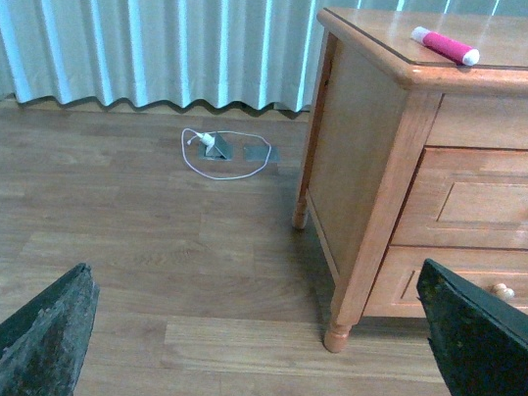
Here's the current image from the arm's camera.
<question>Find the gripper displacement, left-right and up-down in the camera view, that aligns it with the pink marker. Measure in cm. Just the number. Count left and up as positive.</question>
<answer>(-23.9, 0.1)</answer>
<question>Measured only along the gripper's pointing direction, how far away from the fingertips is the pink marker? Measure in cm. Just the number.</question>
<answer>34.5</answer>
